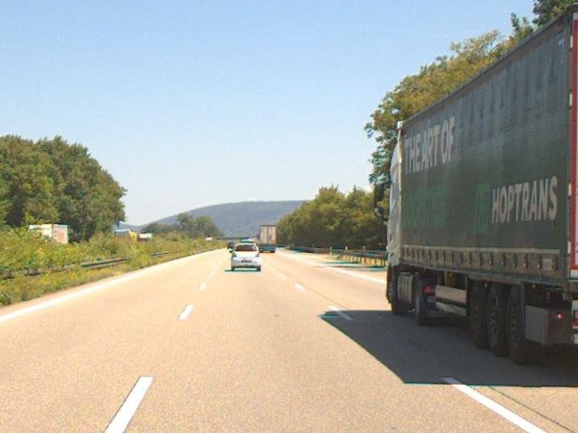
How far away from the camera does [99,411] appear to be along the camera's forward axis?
40.1 ft

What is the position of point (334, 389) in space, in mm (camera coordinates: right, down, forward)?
(483, 1770, 14170)

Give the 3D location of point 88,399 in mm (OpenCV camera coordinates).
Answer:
(-1981, 1731, 13078)

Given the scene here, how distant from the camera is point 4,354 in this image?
60.5ft

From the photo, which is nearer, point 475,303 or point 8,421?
point 8,421

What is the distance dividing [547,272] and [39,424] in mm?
6607

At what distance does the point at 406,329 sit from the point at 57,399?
39.4 feet

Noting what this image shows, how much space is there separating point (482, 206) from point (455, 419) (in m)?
8.15

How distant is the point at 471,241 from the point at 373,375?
4.94 m

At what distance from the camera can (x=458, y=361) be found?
17.6 m

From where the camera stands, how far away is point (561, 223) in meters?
13.5

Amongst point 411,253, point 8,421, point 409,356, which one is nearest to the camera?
point 8,421

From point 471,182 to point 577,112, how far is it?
21.0 ft

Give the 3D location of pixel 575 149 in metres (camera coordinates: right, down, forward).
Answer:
(3.07, -0.69, 14.24)

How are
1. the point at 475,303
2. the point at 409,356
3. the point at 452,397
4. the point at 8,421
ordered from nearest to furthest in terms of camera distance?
the point at 8,421, the point at 452,397, the point at 409,356, the point at 475,303

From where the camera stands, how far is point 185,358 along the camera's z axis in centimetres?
1800

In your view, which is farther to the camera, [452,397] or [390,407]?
[452,397]

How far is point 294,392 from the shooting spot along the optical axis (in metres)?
13.9

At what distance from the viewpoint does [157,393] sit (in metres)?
13.6

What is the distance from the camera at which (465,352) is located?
19.2m

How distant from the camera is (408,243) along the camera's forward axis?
2719 centimetres

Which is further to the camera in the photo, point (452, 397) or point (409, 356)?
point (409, 356)

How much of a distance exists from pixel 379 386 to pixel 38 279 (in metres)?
27.5
